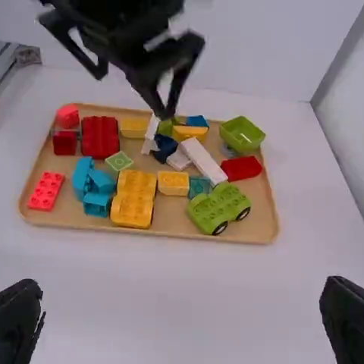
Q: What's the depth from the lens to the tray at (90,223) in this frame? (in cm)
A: 41.4 centimeters
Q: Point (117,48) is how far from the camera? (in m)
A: 0.199 meters
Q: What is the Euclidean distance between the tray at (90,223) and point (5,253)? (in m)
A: 0.109 meters
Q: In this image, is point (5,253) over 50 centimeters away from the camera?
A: No
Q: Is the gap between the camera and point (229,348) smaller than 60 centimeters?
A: Yes
